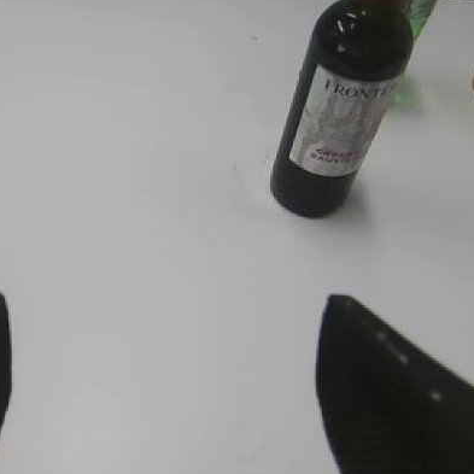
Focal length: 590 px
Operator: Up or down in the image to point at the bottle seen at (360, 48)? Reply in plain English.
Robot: Up.
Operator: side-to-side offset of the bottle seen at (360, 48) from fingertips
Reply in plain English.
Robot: Close to 11.6 cm to the right.
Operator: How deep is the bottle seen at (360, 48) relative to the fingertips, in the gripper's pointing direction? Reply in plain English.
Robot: That'd be 24.8 cm.
